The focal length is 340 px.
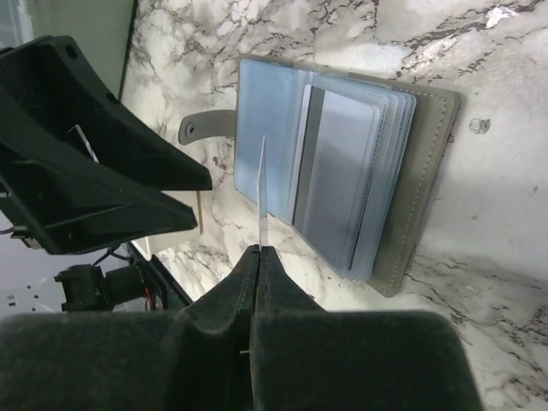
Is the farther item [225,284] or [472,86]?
[472,86]

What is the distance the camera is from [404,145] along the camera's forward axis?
0.482 ft

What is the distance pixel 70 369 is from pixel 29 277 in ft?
3.011

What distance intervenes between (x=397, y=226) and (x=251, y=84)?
0.430 ft

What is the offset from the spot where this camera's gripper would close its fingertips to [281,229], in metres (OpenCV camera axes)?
(0.009, -0.004, 0.100)

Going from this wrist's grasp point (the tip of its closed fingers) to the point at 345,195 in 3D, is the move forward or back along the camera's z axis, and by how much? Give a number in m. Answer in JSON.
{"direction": "forward", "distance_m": 0.021}

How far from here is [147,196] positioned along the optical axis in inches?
7.18

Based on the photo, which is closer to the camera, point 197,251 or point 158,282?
point 197,251

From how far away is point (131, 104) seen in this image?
19.21 inches

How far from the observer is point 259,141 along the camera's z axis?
0.226 meters

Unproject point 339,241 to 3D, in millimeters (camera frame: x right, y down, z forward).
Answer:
(33, 17, 177)

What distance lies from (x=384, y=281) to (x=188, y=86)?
10.13 inches

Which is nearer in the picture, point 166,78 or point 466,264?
point 466,264

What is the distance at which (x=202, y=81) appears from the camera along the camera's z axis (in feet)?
0.982

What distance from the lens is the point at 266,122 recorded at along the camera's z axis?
0.217 meters

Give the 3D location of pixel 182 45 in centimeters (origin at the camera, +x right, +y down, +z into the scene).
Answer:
(-8.9, -15.4, 31.6)

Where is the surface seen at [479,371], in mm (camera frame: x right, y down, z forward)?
(91, 73, 149)

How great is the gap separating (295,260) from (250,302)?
0.160 m

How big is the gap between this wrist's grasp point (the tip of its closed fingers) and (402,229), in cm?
6.9

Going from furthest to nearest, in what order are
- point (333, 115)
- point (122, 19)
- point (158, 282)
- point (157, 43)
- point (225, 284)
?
1. point (158, 282)
2. point (122, 19)
3. point (157, 43)
4. point (333, 115)
5. point (225, 284)

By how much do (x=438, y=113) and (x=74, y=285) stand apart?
567mm

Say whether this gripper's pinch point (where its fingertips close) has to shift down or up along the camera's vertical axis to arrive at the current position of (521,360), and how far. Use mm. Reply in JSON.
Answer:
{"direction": "down", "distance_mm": 42}

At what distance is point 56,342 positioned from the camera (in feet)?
0.104

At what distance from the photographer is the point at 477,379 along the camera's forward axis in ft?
0.492

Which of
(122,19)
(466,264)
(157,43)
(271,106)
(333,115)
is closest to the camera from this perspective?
(466,264)

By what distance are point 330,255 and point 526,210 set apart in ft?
0.302

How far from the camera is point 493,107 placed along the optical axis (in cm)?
12.3
